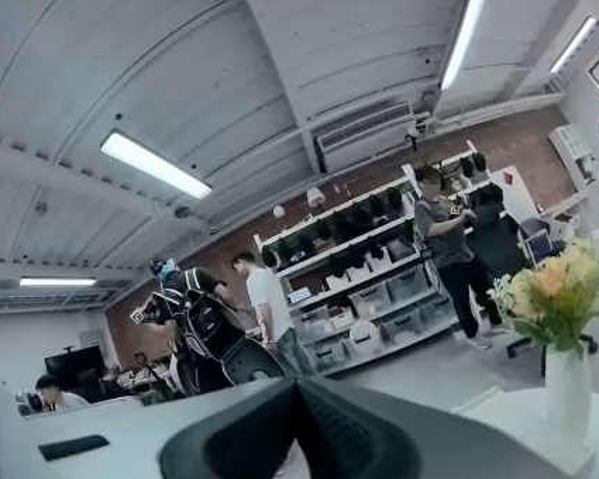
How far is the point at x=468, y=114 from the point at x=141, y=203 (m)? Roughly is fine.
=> 4.6 m
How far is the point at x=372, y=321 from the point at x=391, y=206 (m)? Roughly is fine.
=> 1.3 m
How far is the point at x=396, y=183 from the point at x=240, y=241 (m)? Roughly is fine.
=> 2.4 m
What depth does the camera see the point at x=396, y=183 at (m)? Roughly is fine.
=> 2.3 m
